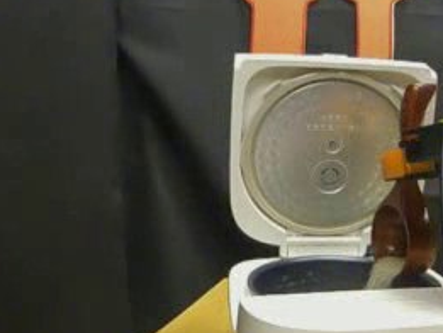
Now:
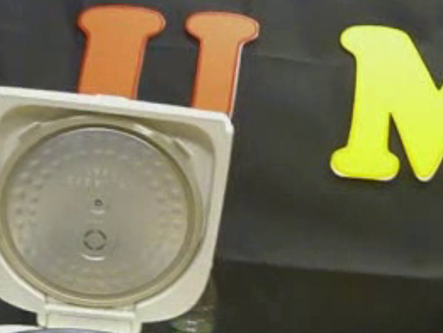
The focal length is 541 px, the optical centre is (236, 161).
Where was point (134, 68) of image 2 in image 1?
[300, 32]
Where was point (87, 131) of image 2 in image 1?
[320, 85]
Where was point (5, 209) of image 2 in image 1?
[254, 158]
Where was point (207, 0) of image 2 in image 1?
out of view
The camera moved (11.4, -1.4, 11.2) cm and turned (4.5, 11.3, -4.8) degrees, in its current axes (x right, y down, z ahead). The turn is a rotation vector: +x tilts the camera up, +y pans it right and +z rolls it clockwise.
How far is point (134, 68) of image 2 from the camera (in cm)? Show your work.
Same point in image 1: (300, 32)
Lens distortion: too large to triangulate
Depth by eye ≈ 88.8 cm
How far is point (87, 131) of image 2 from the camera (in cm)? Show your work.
Same point in image 1: (320, 85)
Lens distortion: too large to triangulate
Depth by eye ≈ 45.8 cm
